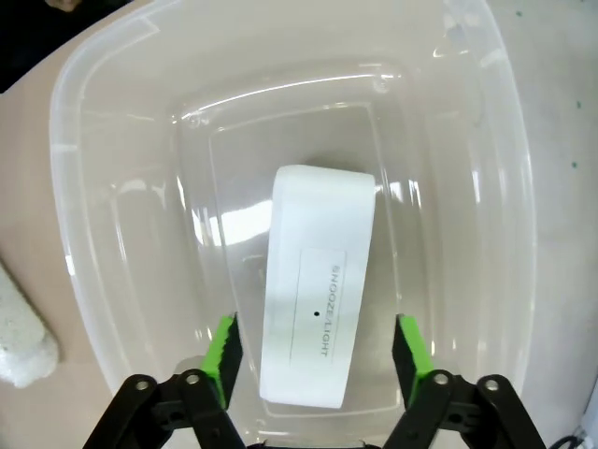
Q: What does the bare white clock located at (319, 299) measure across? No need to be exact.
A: 46 mm
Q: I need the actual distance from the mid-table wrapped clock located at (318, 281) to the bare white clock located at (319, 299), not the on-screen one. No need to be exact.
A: 9 mm
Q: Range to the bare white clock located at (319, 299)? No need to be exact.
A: 158 mm
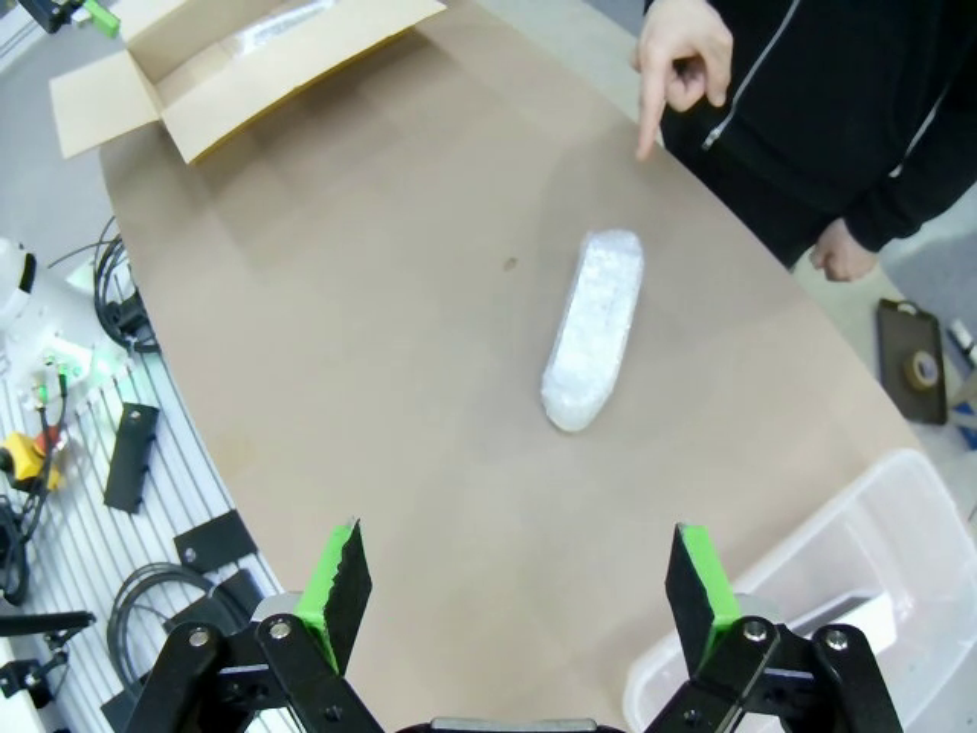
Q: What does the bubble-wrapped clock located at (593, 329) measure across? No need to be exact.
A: 55 mm
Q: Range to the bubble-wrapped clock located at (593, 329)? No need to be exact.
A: 436 mm
